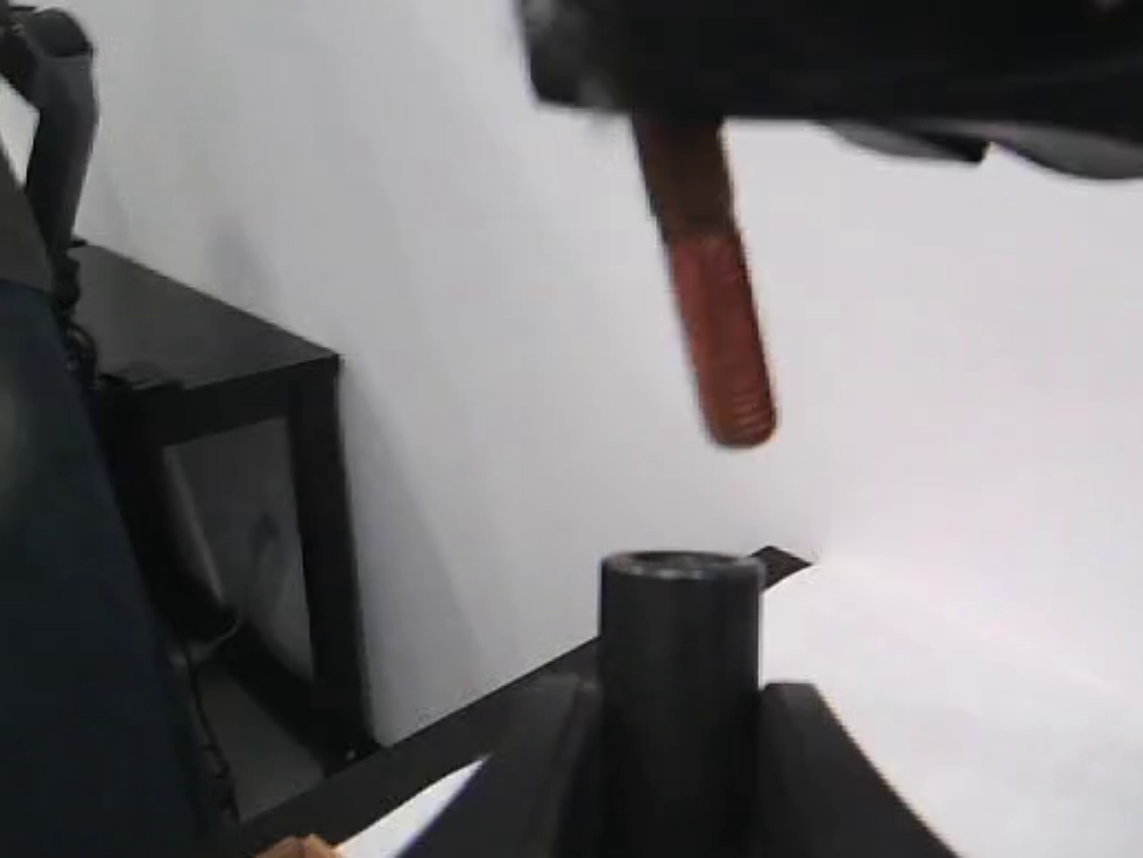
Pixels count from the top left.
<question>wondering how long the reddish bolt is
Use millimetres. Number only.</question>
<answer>36</answer>
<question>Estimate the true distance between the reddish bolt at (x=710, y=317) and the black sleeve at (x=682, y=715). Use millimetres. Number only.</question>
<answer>43</answer>
